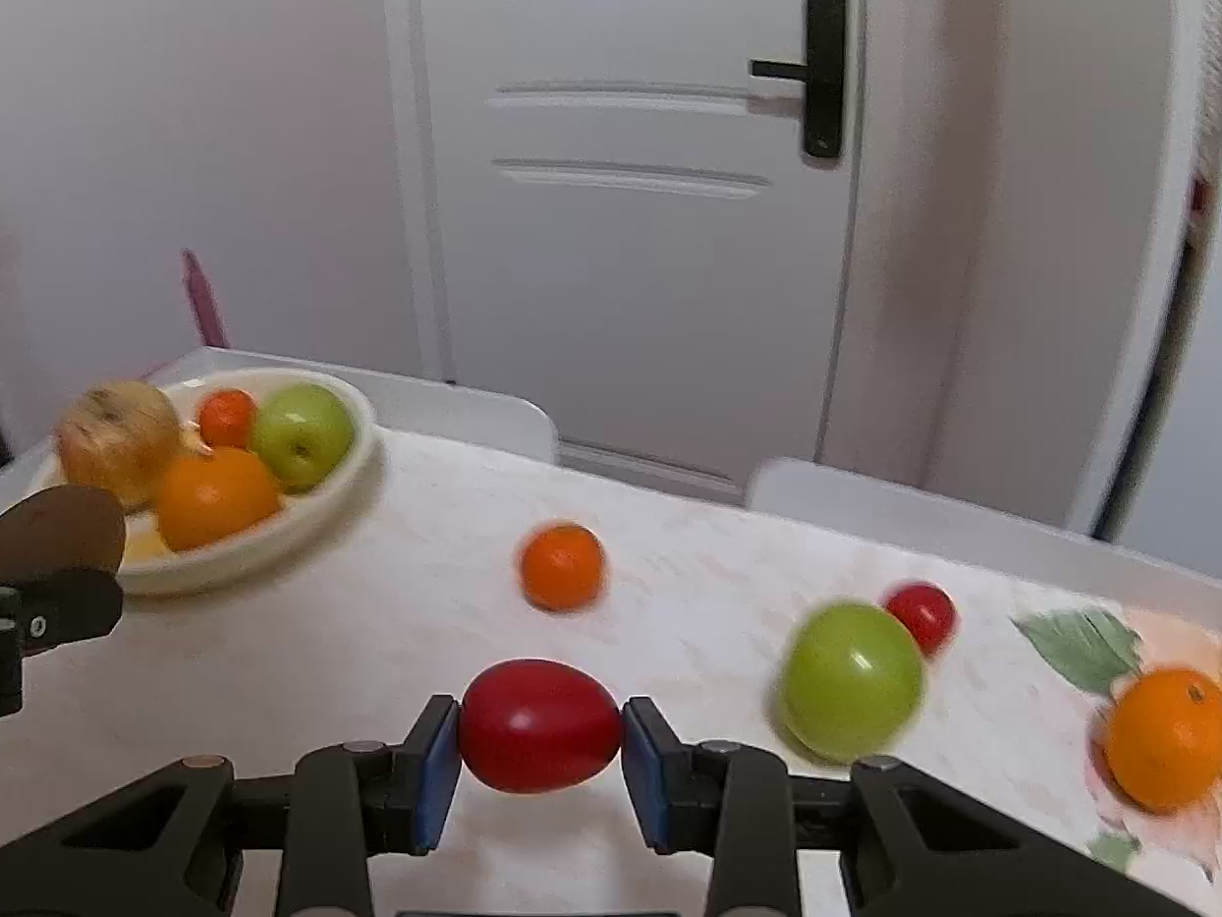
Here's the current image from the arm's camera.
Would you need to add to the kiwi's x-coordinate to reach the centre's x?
yes
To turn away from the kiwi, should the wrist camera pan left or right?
right
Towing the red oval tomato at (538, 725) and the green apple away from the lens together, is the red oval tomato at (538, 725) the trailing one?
yes
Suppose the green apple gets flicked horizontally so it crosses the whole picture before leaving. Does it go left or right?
left
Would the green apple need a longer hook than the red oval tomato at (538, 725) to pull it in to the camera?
yes
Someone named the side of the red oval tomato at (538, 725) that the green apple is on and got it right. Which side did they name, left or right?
right
